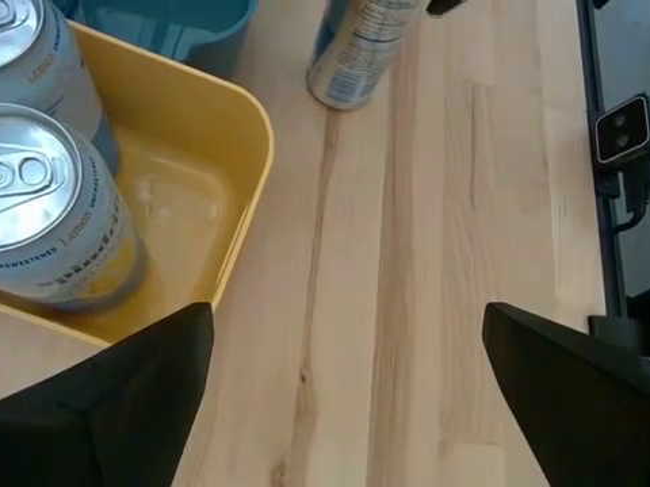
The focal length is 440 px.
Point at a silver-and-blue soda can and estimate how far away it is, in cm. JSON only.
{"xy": [362, 29], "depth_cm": 26.3}
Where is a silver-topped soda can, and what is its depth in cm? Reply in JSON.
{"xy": [10, 200], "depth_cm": 14.6}
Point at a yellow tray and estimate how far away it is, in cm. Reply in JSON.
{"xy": [191, 123], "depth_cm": 25.4}
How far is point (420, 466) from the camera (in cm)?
27.1
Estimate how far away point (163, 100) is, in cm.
24.3
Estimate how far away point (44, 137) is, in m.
0.155
